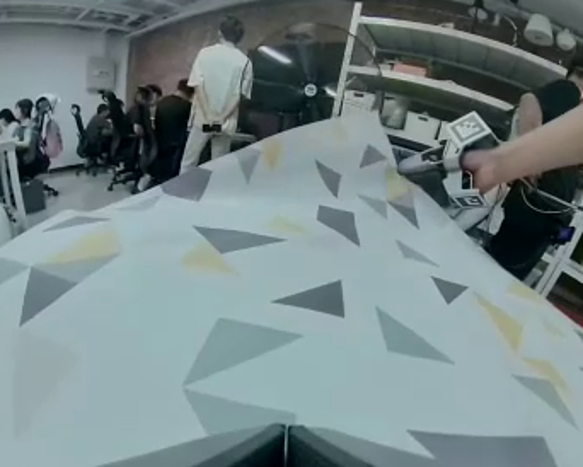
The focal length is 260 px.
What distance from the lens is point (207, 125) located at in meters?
1.911

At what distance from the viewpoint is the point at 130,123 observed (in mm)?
2580

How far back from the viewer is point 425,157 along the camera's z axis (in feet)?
1.538

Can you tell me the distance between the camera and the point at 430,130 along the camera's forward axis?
5.678 ft

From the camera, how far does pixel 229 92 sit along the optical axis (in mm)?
1889

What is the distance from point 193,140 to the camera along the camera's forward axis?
1.996 metres
